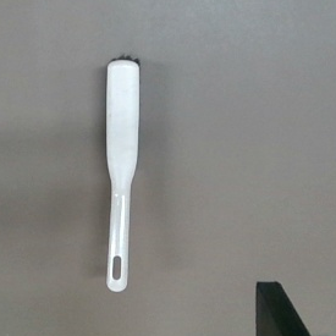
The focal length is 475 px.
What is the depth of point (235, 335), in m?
0.672
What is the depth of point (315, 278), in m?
0.659
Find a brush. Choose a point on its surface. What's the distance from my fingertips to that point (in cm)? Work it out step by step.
Where the fingertips would meet: pixel (117, 291), depth ≈ 16.4 cm
Brush: pixel (120, 142), depth ≈ 59.1 cm
Ahead = object depth - fingertip depth = 59.1 - 16.4 = 42.7 cm
Right of the fingertips ≈ -2.4 cm
Down from the fingertips ≈ -3.1 cm
Straight-line distance = √(ahead² + right² + down²) = √(42.7² + (-2.4)² + (-3.1)²) = 42.9 cm
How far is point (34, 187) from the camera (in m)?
0.641
